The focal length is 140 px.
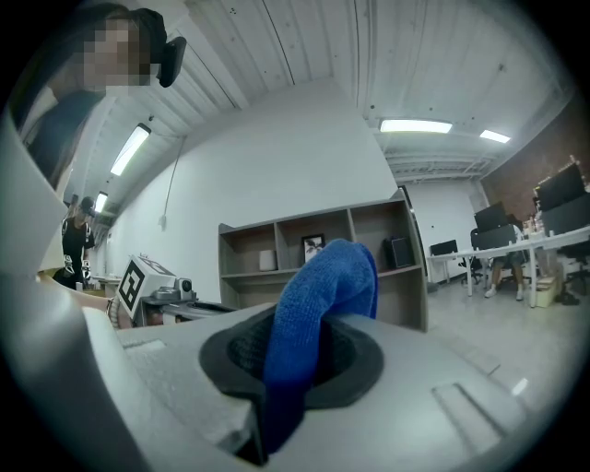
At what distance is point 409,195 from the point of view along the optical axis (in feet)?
9.765

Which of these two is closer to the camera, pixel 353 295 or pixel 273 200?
pixel 353 295

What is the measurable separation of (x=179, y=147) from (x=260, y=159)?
161.4 centimetres

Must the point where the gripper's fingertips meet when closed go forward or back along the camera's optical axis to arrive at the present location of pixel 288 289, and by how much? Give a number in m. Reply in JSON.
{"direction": "back", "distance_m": 0.023}

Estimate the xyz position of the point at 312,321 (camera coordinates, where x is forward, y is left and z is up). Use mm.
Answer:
(73, -10, -50)

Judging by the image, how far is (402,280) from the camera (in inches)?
21.34

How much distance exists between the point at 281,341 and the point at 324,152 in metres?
0.954

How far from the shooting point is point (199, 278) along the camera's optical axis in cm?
84.4

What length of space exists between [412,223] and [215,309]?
674 millimetres

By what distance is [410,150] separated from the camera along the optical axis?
6.666 ft

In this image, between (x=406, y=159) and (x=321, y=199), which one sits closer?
(x=321, y=199)

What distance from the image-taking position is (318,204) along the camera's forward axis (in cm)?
73.5

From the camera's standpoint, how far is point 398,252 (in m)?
0.490

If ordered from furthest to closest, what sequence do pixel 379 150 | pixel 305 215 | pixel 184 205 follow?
pixel 184 205 > pixel 379 150 > pixel 305 215

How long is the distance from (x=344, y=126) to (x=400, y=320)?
1227mm

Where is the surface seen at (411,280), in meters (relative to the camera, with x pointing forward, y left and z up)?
(0.496, -0.518, -0.203)

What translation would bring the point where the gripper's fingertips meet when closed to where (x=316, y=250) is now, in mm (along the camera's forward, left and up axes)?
(527, -104, -16)

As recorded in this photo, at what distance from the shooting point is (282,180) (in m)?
0.823

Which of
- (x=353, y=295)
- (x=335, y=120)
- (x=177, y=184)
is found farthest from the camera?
(x=177, y=184)

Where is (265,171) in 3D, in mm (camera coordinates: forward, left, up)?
(873, 206, 435)

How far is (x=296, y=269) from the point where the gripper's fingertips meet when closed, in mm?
436

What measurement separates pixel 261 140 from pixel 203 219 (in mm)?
766

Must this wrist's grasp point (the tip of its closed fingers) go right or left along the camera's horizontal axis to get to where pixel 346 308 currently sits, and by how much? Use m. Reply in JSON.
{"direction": "right", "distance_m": 0.046}

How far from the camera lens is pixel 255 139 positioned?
0.976 meters

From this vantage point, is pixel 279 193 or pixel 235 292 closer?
pixel 235 292

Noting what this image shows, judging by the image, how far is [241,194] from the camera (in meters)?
0.884

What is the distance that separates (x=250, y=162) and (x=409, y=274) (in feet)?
3.893
